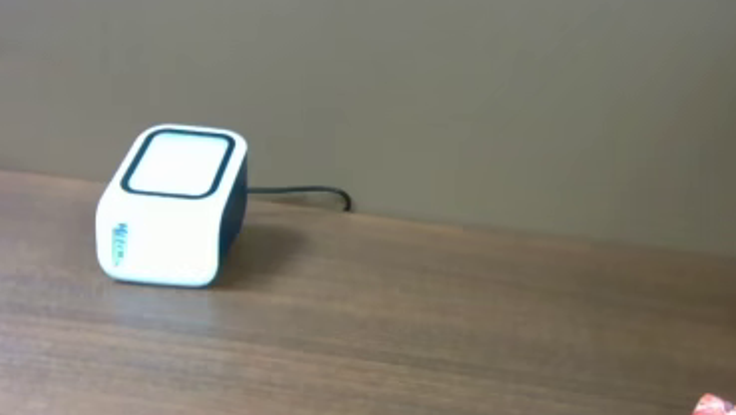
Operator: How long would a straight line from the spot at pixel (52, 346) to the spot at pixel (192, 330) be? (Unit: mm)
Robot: roughly 83 mm
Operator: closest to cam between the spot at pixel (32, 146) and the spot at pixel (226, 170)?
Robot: the spot at pixel (226, 170)
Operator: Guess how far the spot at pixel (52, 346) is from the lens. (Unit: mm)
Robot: roughly 437 mm
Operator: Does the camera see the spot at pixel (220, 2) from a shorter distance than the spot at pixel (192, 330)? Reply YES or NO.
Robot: NO
